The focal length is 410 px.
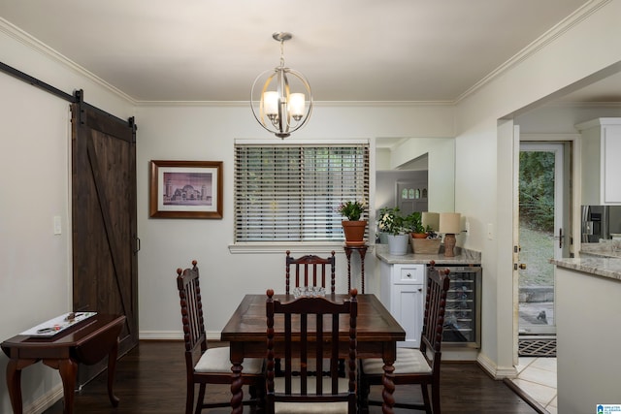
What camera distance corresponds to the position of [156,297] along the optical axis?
13.9ft

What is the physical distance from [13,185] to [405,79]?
9.80 feet

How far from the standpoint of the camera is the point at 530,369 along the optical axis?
11.5 ft

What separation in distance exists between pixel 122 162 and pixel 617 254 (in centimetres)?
489

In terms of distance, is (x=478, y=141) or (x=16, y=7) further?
(x=478, y=141)

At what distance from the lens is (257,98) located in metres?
4.05

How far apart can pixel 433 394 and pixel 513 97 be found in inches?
87.5

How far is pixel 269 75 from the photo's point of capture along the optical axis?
3373mm

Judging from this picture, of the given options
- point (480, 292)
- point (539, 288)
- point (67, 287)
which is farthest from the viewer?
point (539, 288)

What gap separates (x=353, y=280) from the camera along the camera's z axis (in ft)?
14.0

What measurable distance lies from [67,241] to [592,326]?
346 centimetres

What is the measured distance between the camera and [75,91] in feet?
10.3

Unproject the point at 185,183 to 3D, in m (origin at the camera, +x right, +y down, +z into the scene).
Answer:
(-1.31, -0.24, 4.25)

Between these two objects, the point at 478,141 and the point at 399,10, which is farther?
the point at 478,141

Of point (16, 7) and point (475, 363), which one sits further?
point (475, 363)

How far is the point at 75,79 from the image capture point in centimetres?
319

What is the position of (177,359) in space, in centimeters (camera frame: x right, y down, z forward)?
(-123, 140, 373)

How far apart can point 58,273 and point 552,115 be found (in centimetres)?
480

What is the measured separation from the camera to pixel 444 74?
3.36m

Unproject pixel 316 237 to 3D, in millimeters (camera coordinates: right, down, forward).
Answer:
(68, 322, 4336)

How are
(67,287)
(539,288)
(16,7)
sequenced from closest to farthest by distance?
(16,7) → (67,287) → (539,288)

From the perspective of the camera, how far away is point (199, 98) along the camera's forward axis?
410 centimetres

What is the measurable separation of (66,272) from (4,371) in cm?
79
